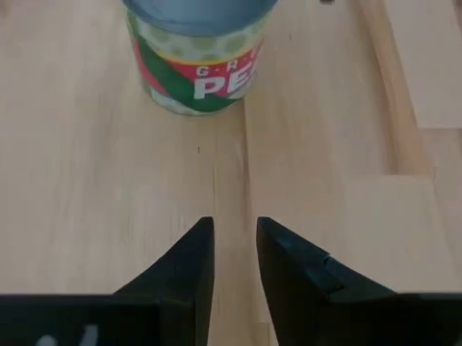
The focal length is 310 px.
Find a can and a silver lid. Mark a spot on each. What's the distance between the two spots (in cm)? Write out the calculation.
Can: pixel (195, 37), depth ≈ 11.0 cm
Silver lid: pixel (187, 17), depth ≈ 10.8 cm
Offset in the image plane ≈ 0.7 cm
Depth offset = 11.0 - 10.8 = 0.2 cm
Total distance = √(offset in the image plane² + depth offset²) = √(0.7² + 0.2²) = 0.7 cm
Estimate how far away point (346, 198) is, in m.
0.152
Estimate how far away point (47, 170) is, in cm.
14.8
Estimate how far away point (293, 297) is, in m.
0.074
